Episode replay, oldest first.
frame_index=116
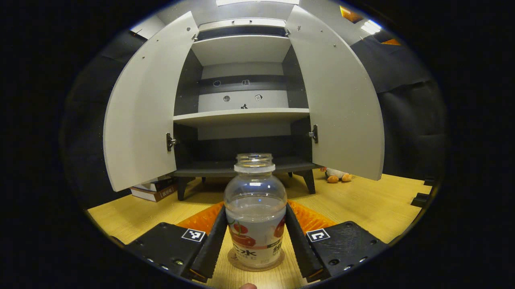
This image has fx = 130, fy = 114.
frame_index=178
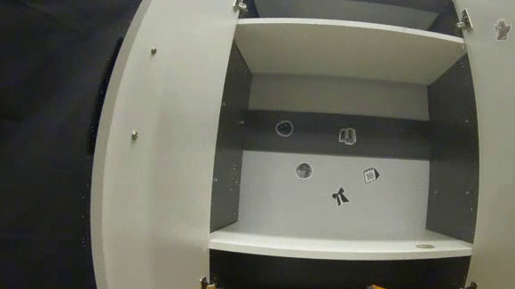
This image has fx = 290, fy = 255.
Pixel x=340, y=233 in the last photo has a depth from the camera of 629 mm.
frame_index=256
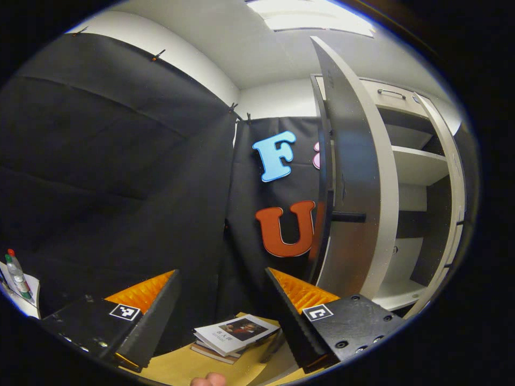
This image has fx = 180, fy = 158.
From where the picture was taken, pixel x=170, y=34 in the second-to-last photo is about 270 mm away.
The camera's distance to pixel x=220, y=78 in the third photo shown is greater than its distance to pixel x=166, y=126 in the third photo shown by 1043 mm.
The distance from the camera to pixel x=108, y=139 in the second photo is 195 mm.
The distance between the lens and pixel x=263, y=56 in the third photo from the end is 543 mm.
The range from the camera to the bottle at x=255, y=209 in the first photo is 96 mm.
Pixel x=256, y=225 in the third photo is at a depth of 940 mm.
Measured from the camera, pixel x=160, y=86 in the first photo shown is 240 mm away.
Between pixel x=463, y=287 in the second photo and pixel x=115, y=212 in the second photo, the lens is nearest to pixel x=115, y=212 in the second photo.
